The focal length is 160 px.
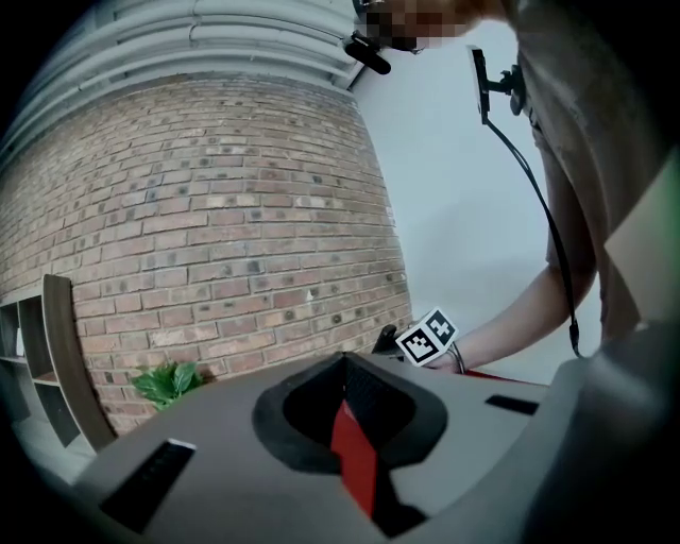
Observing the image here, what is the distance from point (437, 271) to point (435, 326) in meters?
0.547

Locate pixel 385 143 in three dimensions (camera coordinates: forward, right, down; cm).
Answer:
(79.2, 28.0, -78.1)

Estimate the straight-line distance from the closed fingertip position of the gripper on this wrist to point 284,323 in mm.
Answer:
458

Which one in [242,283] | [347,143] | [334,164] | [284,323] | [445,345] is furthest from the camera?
[347,143]

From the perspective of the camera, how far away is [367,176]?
786 millimetres

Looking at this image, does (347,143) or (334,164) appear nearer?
(334,164)

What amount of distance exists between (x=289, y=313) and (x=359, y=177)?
73.1 cm

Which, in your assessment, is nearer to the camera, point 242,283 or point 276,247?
point 242,283

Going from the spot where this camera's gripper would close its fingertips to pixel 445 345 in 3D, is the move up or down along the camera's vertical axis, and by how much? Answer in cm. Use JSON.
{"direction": "down", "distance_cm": 6.7}

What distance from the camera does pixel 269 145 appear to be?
21.58 inches

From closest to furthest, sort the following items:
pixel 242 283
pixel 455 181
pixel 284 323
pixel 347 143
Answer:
pixel 242 283, pixel 284 323, pixel 455 181, pixel 347 143

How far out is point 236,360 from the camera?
0.418 meters

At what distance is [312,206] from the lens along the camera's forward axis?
0.613 metres

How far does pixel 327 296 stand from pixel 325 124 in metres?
0.931

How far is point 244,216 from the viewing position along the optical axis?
48.8 centimetres

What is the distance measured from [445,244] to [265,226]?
29.52 inches

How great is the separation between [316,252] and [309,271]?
7.9 centimetres

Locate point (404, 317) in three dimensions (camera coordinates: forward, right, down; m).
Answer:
(0.783, 0.341, 0.230)

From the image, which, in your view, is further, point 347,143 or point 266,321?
point 347,143

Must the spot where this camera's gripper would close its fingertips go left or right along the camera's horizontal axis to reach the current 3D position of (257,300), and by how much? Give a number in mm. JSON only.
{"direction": "left", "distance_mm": 269}

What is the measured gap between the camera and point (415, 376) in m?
0.070

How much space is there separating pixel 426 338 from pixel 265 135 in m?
0.911

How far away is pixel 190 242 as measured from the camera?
1.293ft

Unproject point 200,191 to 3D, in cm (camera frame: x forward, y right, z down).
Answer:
(41.4, -47.7, -28.1)

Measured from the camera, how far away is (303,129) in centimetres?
63.6

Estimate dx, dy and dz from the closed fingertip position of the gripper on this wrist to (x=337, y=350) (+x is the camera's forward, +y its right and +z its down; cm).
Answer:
(47.5, -1.3, 24.6)

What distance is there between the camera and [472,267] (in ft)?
1.823
